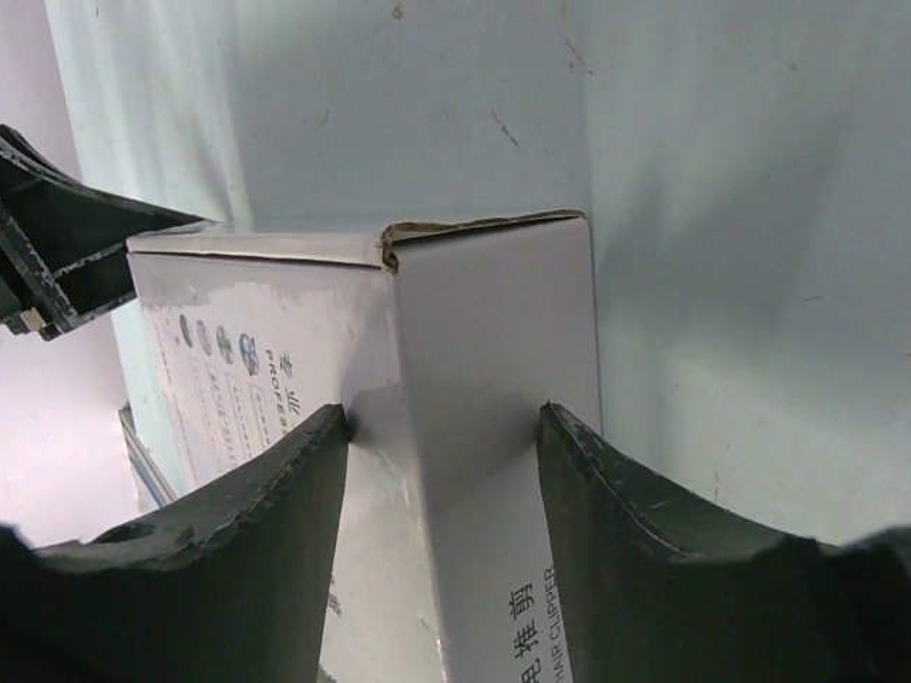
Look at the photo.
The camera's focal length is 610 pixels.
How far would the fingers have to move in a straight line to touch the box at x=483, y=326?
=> 0.029 m
